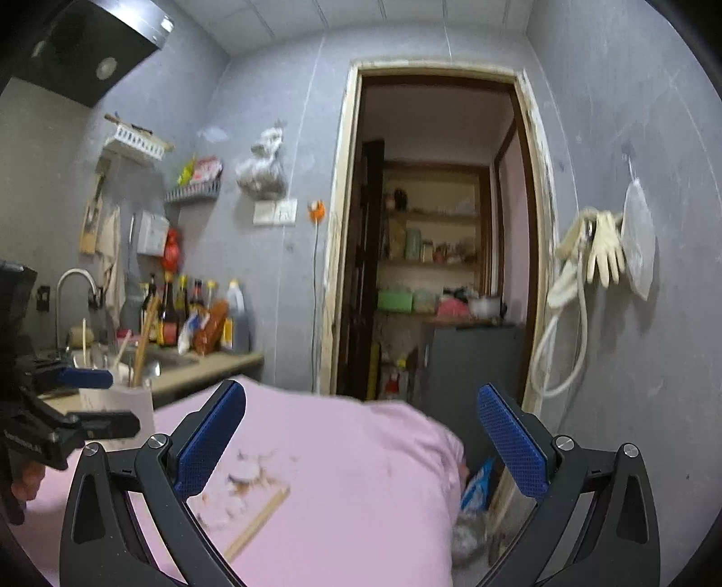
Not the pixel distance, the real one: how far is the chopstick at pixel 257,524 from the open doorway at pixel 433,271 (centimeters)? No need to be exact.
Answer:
Going straight from the chopstick at pixel 257,524 to the open doorway at pixel 433,271 covers 209 centimetres.
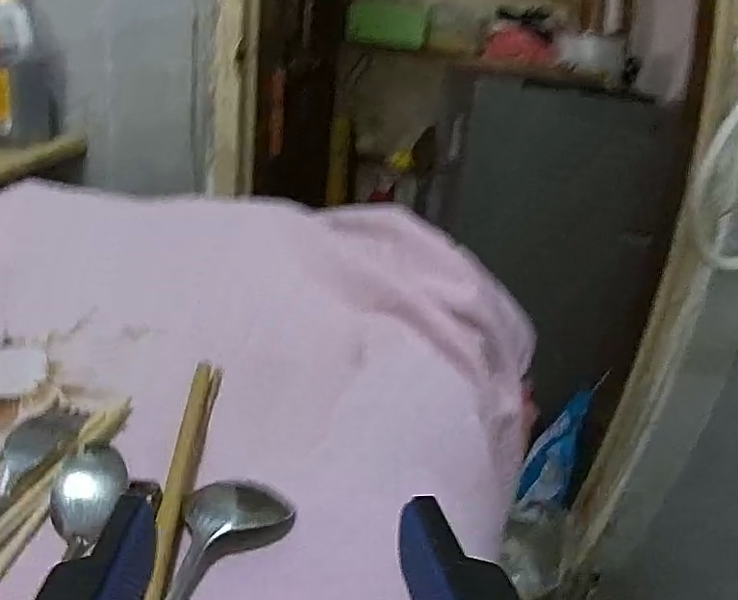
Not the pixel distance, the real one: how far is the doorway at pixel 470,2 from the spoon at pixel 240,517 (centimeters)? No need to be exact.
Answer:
Going straight from the doorway at pixel 470,2 to the spoon at pixel 240,517 covers 203 centimetres.
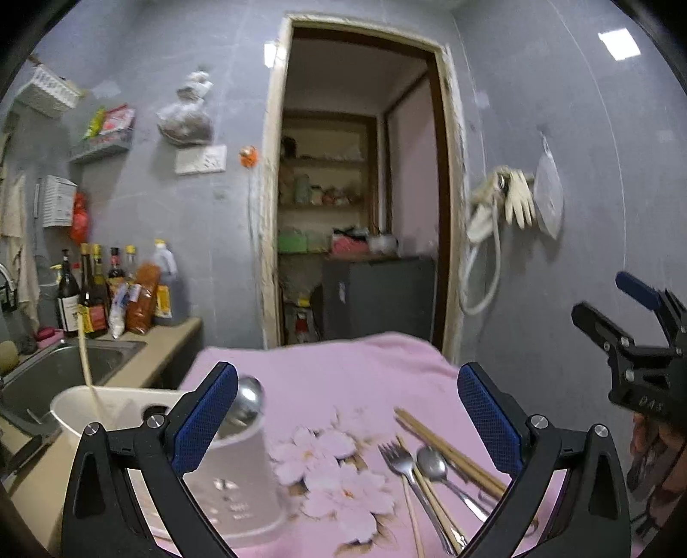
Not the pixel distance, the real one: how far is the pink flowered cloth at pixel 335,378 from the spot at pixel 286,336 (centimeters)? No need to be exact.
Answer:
Going straight from the pink flowered cloth at pixel 335,378 to the spot at pixel 286,336 covers 154 centimetres.
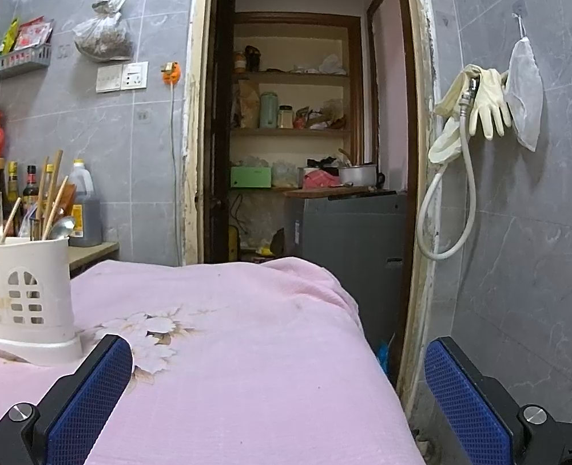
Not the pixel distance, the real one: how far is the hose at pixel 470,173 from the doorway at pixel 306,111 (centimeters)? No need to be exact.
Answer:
Going straight from the hose at pixel 470,173 to the doorway at pixel 306,111 covers 159 centimetres.
